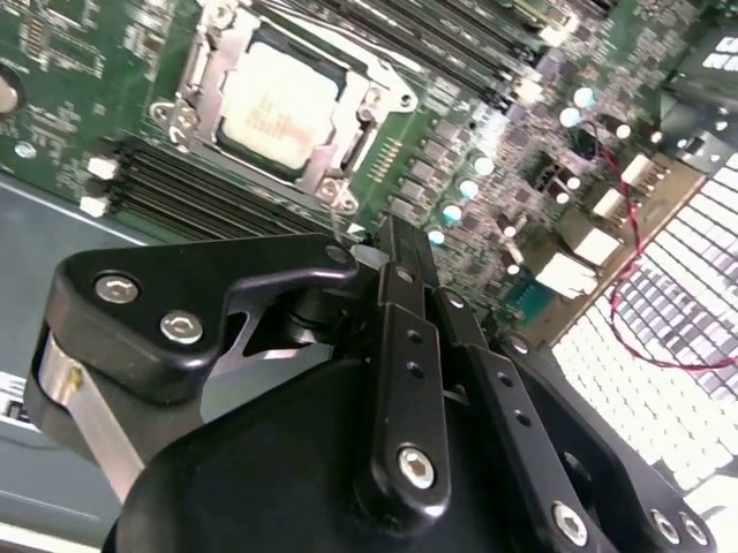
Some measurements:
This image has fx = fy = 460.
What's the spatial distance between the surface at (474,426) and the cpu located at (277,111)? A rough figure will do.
16 cm.

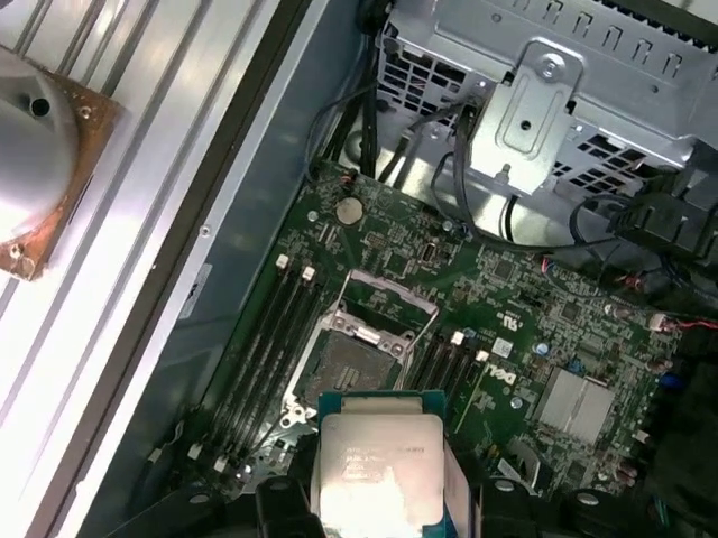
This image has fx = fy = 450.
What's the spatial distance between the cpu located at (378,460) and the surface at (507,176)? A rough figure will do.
17 cm.

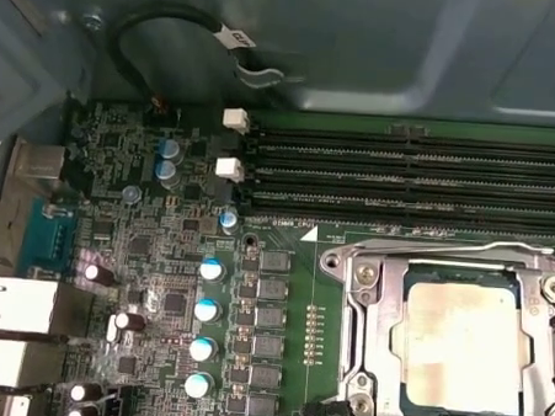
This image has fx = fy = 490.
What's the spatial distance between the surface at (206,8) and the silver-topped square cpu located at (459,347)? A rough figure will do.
14 cm.

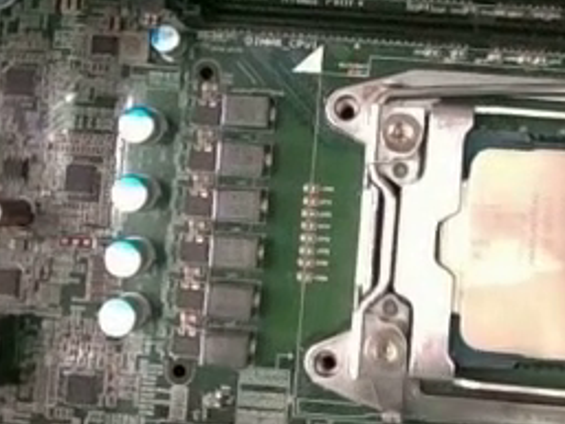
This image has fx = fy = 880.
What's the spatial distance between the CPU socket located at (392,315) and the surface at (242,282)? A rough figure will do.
3 cm.

